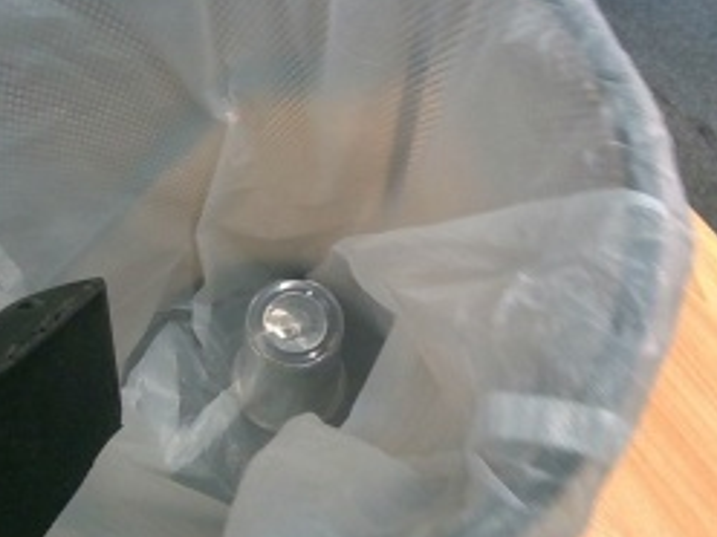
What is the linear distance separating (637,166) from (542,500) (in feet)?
0.275

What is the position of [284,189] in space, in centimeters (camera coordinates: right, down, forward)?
(-3.9, -4.2, 33.3)

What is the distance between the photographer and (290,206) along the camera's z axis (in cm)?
34.3

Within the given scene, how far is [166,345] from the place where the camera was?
38.8cm

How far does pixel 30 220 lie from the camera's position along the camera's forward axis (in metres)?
0.261

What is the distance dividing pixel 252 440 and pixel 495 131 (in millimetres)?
240

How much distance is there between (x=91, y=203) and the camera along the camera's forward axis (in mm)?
290

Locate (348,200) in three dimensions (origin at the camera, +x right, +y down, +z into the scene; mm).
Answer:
(-5, -36, 328)

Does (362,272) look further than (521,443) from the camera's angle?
Yes

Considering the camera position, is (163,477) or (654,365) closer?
(654,365)

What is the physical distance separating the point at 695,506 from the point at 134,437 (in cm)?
33.4

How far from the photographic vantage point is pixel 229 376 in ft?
1.263

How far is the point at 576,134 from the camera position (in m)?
0.169

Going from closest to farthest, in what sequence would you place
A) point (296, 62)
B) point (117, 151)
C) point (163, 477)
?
point (296, 62) → point (117, 151) → point (163, 477)

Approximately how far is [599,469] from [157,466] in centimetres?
29.5

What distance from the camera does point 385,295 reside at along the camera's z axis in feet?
0.849

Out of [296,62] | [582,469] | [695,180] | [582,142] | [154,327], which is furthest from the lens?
[695,180]

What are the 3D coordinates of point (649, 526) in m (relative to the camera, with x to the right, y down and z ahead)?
(0.172, 0.153, 0.369)

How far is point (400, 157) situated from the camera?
290mm

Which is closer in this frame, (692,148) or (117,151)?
(117,151)

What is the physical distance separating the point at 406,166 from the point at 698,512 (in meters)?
0.279

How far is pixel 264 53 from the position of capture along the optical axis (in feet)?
0.862

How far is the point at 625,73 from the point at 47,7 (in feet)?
0.624
